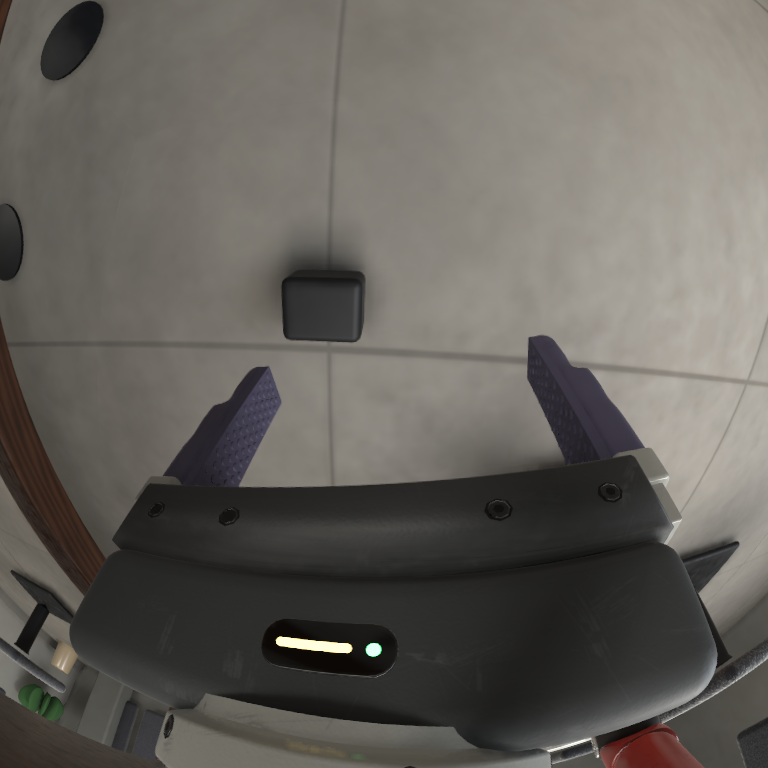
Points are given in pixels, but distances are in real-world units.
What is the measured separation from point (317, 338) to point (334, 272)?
96 millimetres

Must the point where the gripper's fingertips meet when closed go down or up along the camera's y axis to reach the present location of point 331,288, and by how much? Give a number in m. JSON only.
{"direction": "up", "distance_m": 0.117}

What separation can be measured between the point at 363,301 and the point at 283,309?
11.0 centimetres

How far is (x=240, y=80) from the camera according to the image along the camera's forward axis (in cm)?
37.8

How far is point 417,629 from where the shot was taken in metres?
0.040

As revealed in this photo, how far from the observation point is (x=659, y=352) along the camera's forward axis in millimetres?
566

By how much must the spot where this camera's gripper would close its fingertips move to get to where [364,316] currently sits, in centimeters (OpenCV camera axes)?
(-3.5, -9.8, 39.9)

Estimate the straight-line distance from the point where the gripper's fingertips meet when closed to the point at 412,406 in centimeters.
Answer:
47.4

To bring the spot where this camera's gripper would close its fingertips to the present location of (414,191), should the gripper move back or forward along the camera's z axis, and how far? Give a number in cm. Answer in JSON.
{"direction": "forward", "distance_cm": 31.2}

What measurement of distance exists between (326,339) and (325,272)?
0.313ft

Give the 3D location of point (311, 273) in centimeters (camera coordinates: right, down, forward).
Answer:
(-10.0, -15.2, 47.9)

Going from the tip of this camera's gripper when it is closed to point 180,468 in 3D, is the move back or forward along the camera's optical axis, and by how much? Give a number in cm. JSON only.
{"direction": "back", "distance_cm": 5.4}

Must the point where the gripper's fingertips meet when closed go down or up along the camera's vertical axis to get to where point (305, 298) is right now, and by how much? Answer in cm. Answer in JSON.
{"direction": "up", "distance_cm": 10.6}

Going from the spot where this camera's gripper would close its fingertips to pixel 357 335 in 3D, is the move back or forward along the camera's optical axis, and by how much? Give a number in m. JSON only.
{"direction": "forward", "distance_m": 0.332}

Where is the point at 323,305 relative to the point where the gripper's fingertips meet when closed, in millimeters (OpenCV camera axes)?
(-84, -97, 310)

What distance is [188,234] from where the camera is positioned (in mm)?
487

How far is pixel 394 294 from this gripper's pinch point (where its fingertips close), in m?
0.404

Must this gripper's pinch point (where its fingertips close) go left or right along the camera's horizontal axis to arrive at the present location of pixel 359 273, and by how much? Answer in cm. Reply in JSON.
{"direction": "left", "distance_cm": 4.0}

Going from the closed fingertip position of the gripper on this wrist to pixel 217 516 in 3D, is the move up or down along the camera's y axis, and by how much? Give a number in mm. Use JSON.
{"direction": "down", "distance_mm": 32}

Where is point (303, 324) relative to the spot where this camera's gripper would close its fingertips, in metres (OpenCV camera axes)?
(-0.113, -0.074, 0.322)
